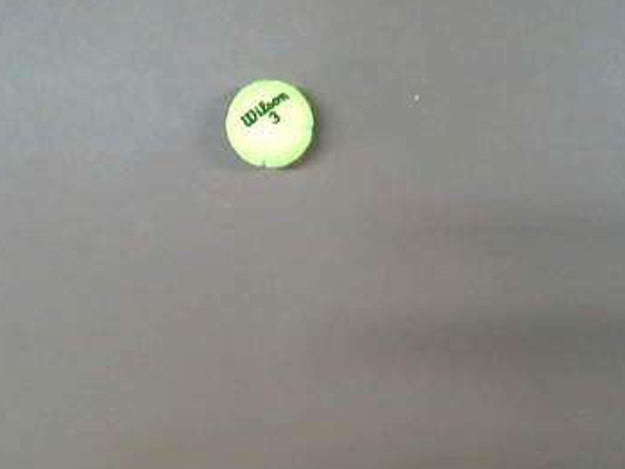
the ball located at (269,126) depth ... 0.539 meters.
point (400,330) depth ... 0.616 meters.
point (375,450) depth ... 0.630 meters.
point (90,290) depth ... 0.617 meters.
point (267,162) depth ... 0.558 meters.
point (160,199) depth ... 0.606 meters.
